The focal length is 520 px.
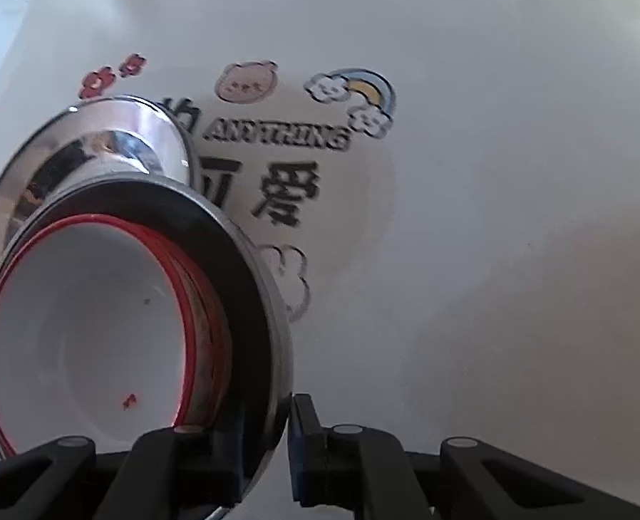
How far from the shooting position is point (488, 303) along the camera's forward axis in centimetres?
23.2

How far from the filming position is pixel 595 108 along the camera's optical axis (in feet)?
0.823

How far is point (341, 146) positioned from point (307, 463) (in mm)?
212

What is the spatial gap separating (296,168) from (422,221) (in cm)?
7.5

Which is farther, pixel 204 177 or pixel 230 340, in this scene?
pixel 204 177

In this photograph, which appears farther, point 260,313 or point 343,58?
point 343,58

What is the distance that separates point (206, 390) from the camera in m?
0.126

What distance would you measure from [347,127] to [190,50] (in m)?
0.138

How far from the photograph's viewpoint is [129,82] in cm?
34.5

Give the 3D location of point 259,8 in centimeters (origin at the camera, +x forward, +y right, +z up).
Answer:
(33.7, -3.9, 17.6)

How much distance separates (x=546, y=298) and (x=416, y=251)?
0.217 ft

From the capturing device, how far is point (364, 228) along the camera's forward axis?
0.260 m

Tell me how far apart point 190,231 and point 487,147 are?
17.6 centimetres

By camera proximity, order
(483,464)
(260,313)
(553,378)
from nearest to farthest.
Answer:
(483,464) → (260,313) → (553,378)

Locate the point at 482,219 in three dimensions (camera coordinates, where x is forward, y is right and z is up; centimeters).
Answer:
(24.6, 7.8, 2.0)

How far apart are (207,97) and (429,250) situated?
0.171 metres

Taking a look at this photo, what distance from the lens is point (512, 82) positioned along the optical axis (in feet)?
0.881

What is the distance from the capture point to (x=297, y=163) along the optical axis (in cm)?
28.3

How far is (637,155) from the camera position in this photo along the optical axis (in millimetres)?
236

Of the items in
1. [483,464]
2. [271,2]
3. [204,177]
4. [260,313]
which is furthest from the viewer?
[271,2]

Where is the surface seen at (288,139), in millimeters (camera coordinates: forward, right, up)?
(291, -17, 67)

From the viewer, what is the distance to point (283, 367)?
0.135 metres
